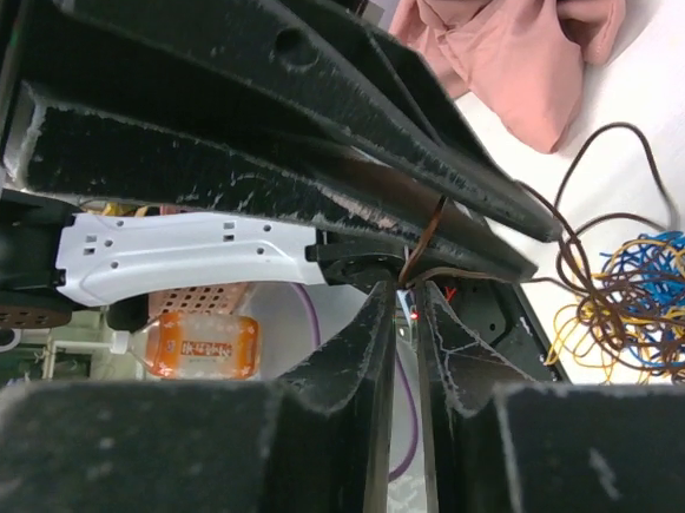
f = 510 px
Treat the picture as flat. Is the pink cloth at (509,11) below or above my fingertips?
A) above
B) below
A
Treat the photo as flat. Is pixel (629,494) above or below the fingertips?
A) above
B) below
B
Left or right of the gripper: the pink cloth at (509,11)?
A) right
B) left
A
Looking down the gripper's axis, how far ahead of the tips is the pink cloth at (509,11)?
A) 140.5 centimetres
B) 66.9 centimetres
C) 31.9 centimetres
C
